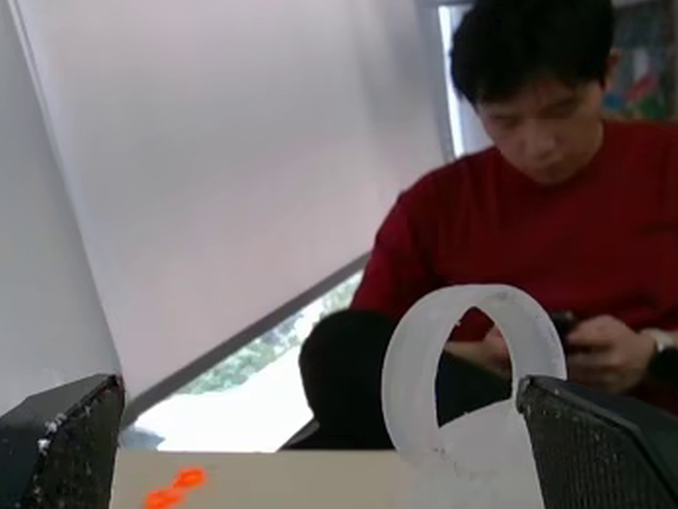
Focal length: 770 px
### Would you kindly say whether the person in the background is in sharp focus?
No, the person looks somewhat blurry.

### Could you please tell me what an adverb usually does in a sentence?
An adverb usually modifies a verb, an adjective or another adverb.

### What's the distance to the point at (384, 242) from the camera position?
Its depth is about 46 inches.

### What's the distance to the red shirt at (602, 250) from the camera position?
41 inches or so.

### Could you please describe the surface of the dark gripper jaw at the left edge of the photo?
It is black with whitish specks and scuffs on it.

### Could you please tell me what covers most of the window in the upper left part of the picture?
A white window blind

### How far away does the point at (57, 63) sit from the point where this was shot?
Its depth is about 37 inches.

